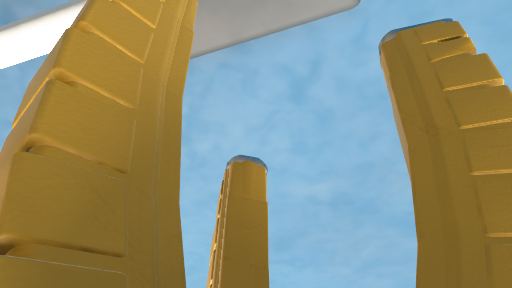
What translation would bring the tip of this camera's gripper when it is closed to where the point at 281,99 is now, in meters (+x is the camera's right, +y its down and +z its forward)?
(0.018, -0.022, 0.246)

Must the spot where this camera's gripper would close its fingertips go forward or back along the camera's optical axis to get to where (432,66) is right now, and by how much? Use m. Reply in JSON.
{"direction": "back", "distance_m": 0.030}

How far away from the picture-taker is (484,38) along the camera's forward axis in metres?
0.337

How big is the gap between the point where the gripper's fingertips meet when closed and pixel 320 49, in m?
0.225

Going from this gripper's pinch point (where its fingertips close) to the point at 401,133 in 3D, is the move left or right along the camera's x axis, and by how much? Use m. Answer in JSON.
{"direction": "right", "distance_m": 0.029}

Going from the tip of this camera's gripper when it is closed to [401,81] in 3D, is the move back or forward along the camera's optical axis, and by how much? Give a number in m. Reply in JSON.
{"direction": "back", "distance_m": 0.029}

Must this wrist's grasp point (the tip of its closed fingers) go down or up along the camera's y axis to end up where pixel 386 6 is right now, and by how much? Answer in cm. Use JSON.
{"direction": "up", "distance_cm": 8.6}

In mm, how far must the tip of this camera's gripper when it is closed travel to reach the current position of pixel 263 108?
253

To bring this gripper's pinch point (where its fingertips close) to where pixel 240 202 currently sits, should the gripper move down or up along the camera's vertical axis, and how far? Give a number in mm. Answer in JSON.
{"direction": "down", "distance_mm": 37}

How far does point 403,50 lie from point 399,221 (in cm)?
40.9

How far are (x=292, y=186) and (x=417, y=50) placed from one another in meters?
0.349

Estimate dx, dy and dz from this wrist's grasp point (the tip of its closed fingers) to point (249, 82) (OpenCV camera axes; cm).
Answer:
(-1.1, -3.5, 23.5)

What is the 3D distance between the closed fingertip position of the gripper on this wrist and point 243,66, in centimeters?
23.0

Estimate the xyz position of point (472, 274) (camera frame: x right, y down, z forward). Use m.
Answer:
(0.033, 0.020, 0.064)

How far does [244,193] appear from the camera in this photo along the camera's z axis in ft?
0.470

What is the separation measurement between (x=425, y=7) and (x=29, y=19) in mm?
272

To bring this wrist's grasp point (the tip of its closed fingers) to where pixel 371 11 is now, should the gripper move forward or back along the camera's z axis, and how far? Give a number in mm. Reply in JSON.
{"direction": "forward", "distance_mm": 190}

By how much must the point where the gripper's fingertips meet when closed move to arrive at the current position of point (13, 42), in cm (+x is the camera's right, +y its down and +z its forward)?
(-14.7, -4.1, 11.4)

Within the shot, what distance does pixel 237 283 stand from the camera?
0.375 ft

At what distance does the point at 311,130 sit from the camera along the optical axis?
40.3 centimetres
